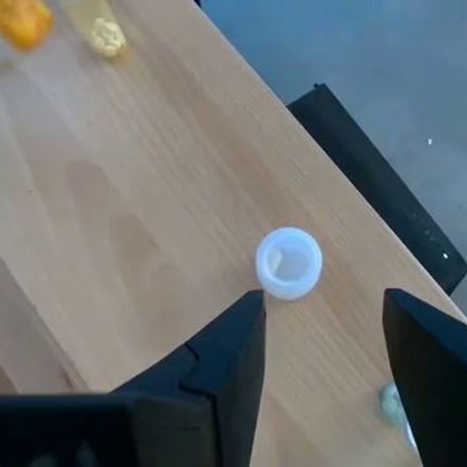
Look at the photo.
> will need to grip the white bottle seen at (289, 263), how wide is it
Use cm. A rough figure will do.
roughly 3 cm
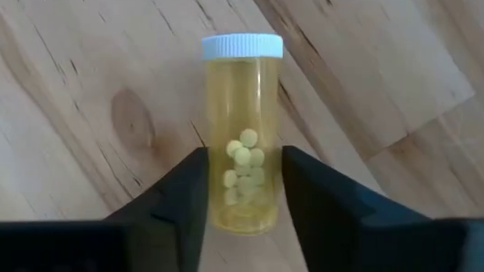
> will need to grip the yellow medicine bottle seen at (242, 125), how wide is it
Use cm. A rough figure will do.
roughly 2 cm
